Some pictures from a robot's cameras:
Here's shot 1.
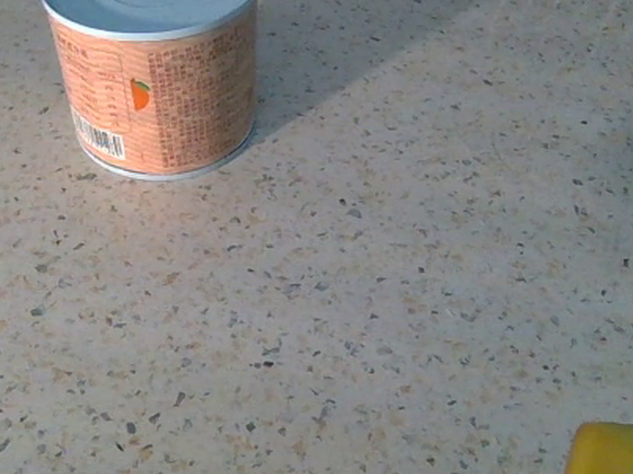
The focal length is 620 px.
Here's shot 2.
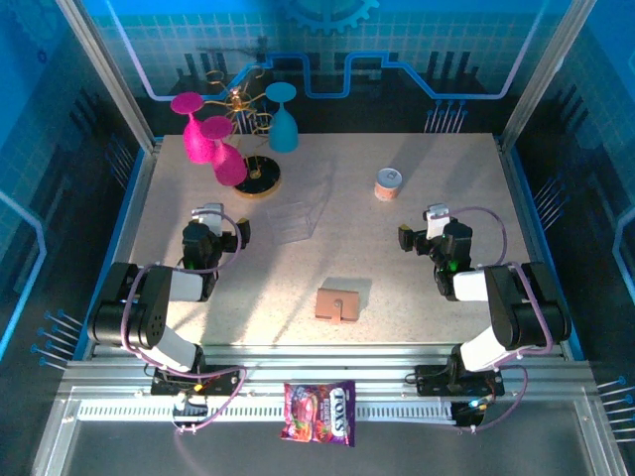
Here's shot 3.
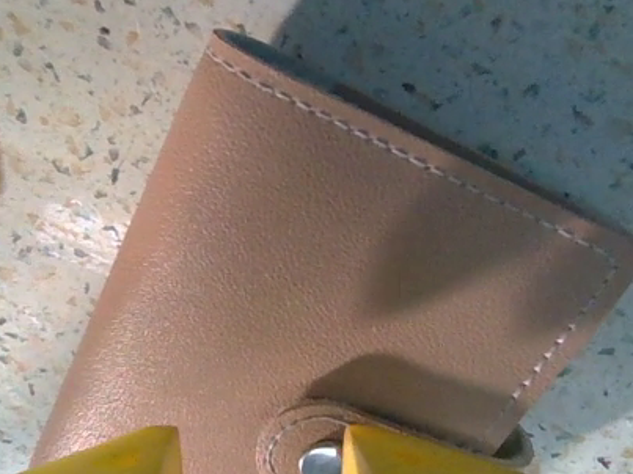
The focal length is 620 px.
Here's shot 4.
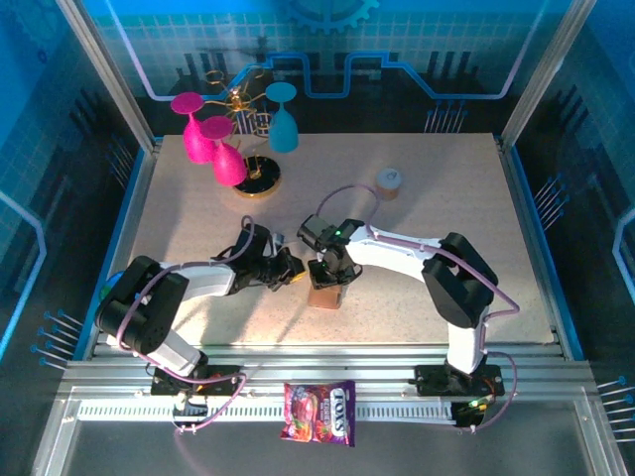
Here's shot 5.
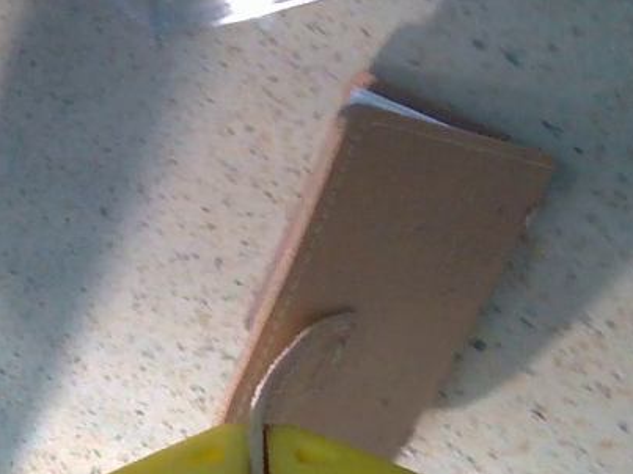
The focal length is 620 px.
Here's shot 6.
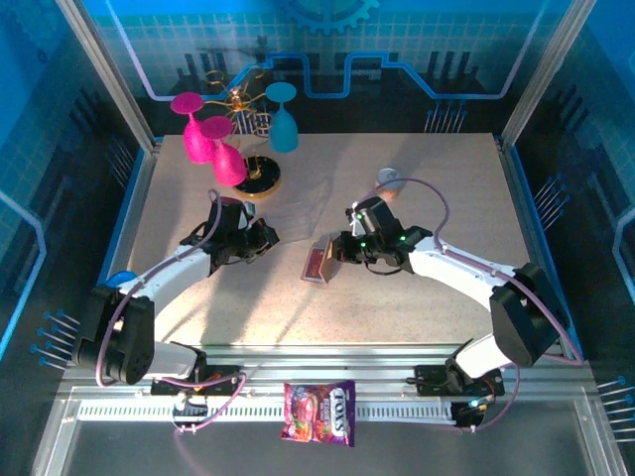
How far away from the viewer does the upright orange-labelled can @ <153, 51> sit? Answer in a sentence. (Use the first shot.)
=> Looking through the camera, the upright orange-labelled can @ <153, 51> is about 185 millimetres away.
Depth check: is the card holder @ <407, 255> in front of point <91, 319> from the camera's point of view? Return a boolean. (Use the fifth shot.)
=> true
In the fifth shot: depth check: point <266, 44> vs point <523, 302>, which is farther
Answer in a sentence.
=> Comparing point <266, 44> with point <523, 302>, the object at greater depth is point <266, 44>.
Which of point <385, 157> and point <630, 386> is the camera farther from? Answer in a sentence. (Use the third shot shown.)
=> Measured from the camera, the farther of point <385, 157> and point <630, 386> is point <630, 386>.
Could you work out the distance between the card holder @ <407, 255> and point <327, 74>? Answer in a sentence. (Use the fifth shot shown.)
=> The distance of the card holder @ <407, 255> from point <327, 74> is about 105 millimetres.
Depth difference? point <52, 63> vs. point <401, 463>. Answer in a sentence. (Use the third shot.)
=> The depth of point <52, 63> minus the depth of point <401, 463> comes out to 28 millimetres.
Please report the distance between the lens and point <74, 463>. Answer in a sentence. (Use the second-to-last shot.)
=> As far as I can tell, point <74, 463> is 292 millimetres from the camera.
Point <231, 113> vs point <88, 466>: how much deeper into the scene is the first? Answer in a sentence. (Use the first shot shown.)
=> The additional distance from the camera to point <231, 113>, beyond point <88, 466>, is 64 millimetres.
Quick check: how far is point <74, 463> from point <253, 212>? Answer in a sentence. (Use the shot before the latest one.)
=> Taking depth into account, point <74, 463> and point <253, 212> are 164 millimetres apart.
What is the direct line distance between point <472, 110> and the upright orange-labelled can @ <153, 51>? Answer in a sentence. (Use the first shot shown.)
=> Taking depth into account, point <472, 110> and the upright orange-labelled can @ <153, 51> are 145 millimetres apart.
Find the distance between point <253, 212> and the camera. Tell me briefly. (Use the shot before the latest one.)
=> In camera coordinates, point <253, 212> has a depth of 234 millimetres.
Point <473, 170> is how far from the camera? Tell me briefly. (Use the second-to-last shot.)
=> The distance between the lens and point <473, 170> is 134 millimetres.
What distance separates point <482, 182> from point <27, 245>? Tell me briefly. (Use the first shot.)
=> The estimated distance from point <27, 245> to point <482, 182> is 169 millimetres.
